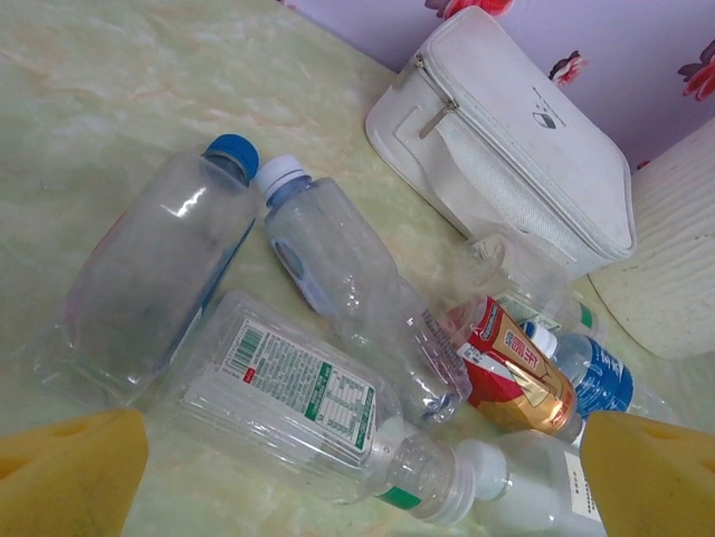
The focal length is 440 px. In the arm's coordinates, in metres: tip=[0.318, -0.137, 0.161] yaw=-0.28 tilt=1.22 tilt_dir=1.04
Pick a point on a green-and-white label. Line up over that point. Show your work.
Green-and-white label: at (336, 399)
Spot straight below the gripper: (184, 494)
Error right in the image ≈ 0.040 m
Error up in the image ≈ 0.033 m
Image right, in the arm's axes = (cos(yaw), sin(yaw)) = (cos(-0.28), sin(-0.28)) = (0.961, -0.276)
Image up, in the arm's axes = (-sin(yaw), cos(yaw)) = (0.276, 0.961)
Move = error right × image right + error up × image up = 0.040 × (0.961, -0.276) + 0.033 × (0.276, 0.961) = (0.048, 0.021) m
Target = tip + move = (0.318, -0.137) + (0.048, 0.021) = (0.366, -0.116) m
Length of the move = √(0.048² + 0.021²) = 0.052 m
Already lined up (within 0.02 m)? 0.052 ≥ 0.02, so no
